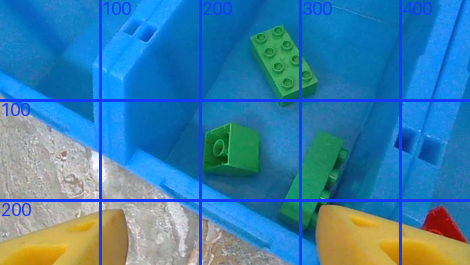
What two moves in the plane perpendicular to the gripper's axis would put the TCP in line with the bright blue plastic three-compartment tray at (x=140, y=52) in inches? Left by 1.7 inches, up by 0.5 inches.
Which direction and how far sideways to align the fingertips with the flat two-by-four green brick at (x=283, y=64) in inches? Right by 2.1 inches.
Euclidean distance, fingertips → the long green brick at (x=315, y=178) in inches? 5.6 inches.
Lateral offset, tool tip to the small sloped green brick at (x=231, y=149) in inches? Right by 0.3 inches.
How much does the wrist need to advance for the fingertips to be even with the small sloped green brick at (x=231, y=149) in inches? 5.1 inches.
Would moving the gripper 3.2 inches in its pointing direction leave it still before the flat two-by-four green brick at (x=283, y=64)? Yes.
